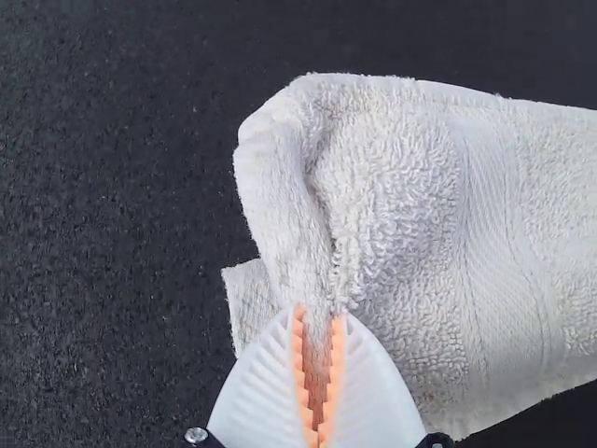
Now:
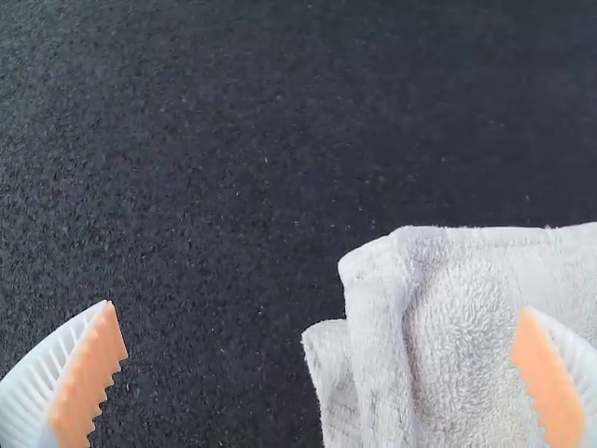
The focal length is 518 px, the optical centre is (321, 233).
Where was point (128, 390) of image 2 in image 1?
[76, 371]
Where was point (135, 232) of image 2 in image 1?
[67, 204]
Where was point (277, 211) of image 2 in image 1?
[208, 162]
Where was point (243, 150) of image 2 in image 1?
[169, 103]
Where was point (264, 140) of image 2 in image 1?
[190, 90]
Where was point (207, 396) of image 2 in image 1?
[154, 368]
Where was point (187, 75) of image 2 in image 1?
[109, 35]
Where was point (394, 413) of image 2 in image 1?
moved
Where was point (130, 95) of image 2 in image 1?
[54, 65]
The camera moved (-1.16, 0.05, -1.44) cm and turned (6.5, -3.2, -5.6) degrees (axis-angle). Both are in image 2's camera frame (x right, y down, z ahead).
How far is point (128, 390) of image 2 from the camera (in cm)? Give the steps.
Same point in image 1: (76, 371)
Lens distortion: too large to triangulate
Estimated depth ≈ 17.0 cm
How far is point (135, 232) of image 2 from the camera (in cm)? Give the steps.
Same point in image 1: (67, 204)
Lens distortion: too large to triangulate
Estimated depth ≈ 18.9 cm
